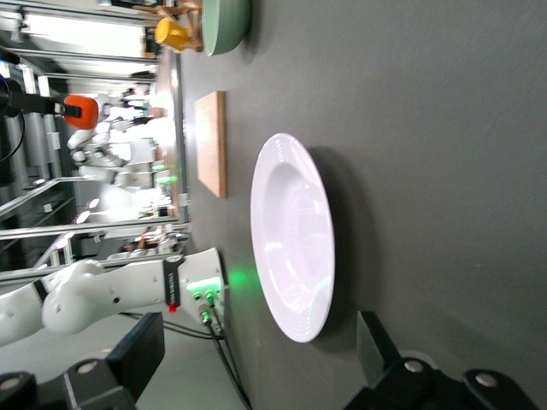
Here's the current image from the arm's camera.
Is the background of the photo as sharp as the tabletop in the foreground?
No, the background looks blurrier than the tabletop.
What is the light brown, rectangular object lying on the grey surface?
It looks like a wooden block.
For this image, is the camera closer to pixel (410, 308) or not, when compared with the pale plate at pixel (291, 248)?
yep
Let me know the depth of pixel (261, 362). (Unit: centimetres) Tell me briefly.
It's roughly 58.6 centimetres from the lens.
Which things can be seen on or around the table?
A plate, a wooden block, a green bowl, a yellow mug, a white robot arm and dark gripper fingers are in view.
